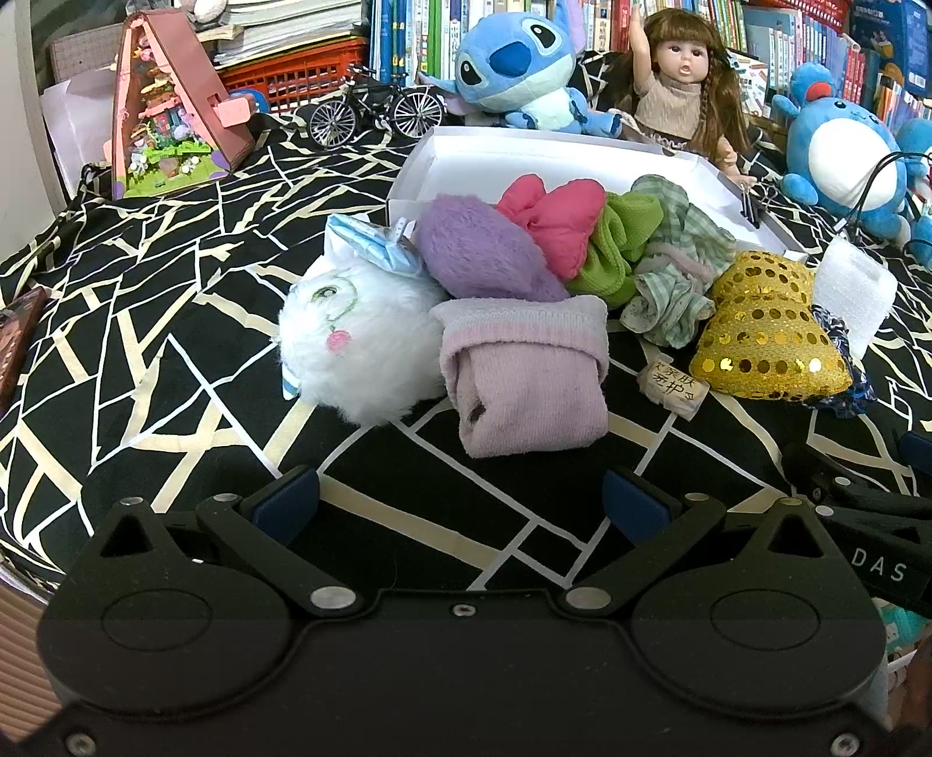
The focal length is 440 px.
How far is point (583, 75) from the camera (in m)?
0.494
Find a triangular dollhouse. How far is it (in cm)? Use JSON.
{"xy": [179, 130], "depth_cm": 38.1}
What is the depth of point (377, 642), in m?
0.048
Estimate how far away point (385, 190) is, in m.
0.356
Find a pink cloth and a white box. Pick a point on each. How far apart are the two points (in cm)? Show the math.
Pink cloth: at (522, 369), depth ~ 14.3 cm
White box: at (477, 161), depth ~ 40.4 cm
Gap in the image plane ~ 20.8 cm
Depth gap = 40.4 - 14.3 = 26.1 cm
Distance = sqrt(gap in the image plane**2 + depth gap**2) = sqrt(20.8**2 + 26.1**2) = 33.4 cm
